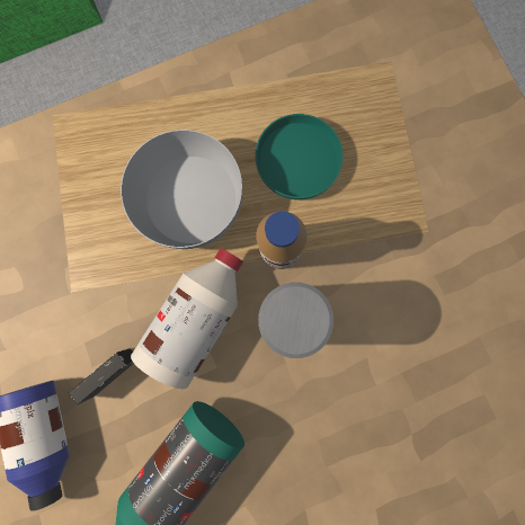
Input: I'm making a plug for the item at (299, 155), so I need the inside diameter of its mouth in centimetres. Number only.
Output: 10.0
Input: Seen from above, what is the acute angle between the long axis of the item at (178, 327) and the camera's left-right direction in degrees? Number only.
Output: 59
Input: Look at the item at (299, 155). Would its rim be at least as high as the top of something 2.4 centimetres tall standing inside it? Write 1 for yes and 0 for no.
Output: 0
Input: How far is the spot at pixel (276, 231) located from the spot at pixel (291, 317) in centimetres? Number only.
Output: 7.5
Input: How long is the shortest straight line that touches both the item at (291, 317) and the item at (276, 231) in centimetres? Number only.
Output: 2.2
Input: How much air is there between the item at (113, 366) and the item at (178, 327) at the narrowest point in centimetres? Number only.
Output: 1.1
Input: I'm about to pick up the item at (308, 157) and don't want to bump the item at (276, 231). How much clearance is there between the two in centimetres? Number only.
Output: 3.4
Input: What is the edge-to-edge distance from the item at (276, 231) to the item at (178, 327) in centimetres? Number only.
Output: 2.1
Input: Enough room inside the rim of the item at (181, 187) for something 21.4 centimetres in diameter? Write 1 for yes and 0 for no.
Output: 0
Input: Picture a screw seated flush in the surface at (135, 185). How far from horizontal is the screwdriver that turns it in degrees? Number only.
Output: 14
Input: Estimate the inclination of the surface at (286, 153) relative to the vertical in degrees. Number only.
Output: 90
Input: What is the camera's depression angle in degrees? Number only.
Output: 84
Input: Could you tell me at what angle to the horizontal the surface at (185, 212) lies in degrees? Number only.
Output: 0
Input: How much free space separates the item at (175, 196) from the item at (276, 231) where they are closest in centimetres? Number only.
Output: 3.3
